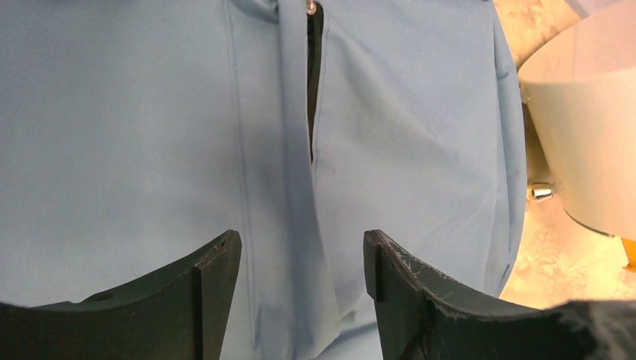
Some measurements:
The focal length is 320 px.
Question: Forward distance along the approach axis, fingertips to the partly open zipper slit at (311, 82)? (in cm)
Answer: 8.4

